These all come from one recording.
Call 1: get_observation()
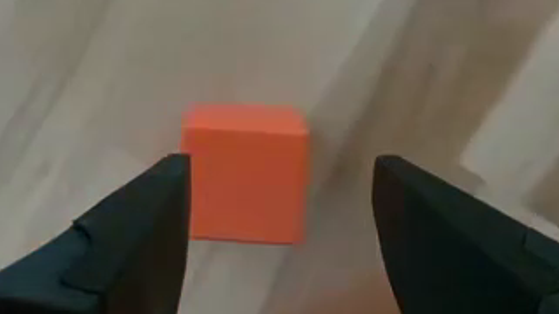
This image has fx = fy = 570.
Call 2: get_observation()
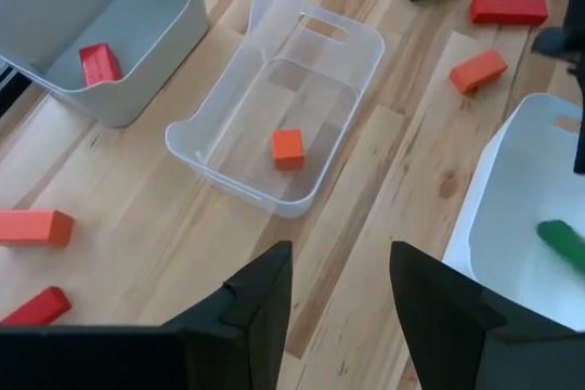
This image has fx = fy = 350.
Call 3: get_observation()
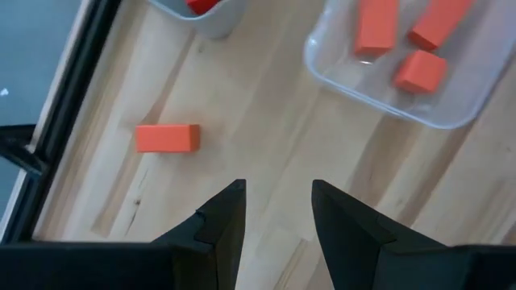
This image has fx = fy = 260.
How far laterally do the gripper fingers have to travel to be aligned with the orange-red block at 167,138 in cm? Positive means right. -10.8
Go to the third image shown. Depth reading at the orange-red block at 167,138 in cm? 27.4
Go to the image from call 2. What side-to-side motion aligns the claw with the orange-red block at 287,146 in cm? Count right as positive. -3.9
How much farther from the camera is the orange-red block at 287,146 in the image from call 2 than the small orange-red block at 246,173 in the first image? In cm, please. 21.5
